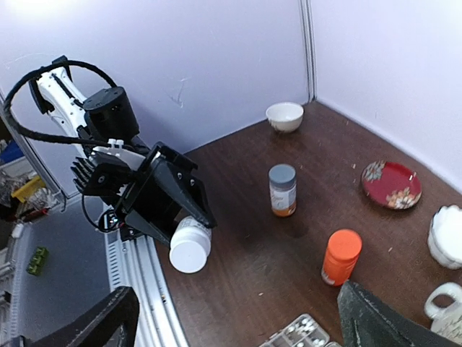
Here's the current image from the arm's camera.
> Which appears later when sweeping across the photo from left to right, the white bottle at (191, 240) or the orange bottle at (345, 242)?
the orange bottle
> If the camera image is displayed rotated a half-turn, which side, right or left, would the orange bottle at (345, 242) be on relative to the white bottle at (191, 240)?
left
